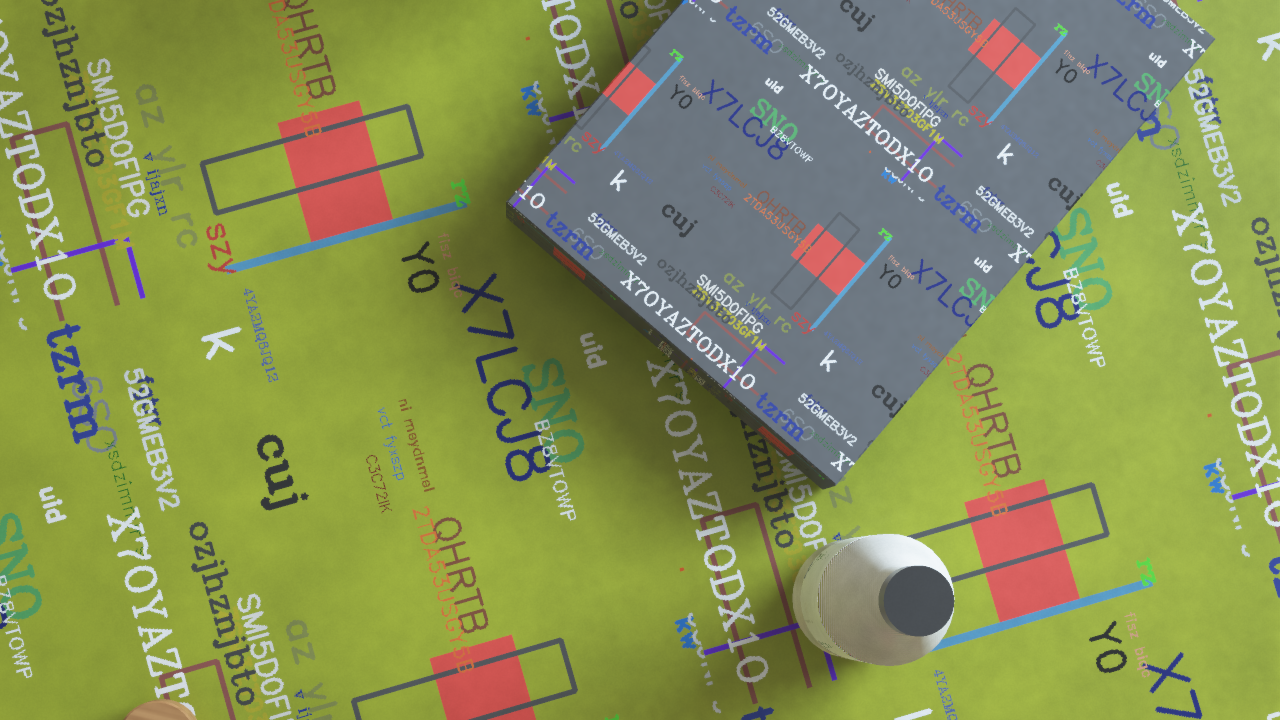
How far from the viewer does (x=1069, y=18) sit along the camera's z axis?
1388mm

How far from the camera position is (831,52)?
138.1cm

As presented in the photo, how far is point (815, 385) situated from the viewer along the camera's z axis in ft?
4.485

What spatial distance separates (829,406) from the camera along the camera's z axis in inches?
53.80

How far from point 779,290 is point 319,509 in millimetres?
256

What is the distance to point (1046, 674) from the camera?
1419 millimetres

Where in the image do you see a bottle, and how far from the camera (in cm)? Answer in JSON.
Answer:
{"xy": [874, 599], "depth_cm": 121.7}

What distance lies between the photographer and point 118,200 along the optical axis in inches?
55.74

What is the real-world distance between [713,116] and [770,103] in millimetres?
29

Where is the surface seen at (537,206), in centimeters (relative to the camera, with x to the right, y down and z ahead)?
(-5.0, -7.5, 136.7)

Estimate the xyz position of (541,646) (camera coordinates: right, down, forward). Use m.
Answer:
(-0.049, 0.143, 1.408)

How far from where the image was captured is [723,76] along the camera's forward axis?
1.377m

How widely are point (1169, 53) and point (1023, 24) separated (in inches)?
2.90

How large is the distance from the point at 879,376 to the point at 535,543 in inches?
7.62

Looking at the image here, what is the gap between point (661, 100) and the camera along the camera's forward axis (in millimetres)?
1375
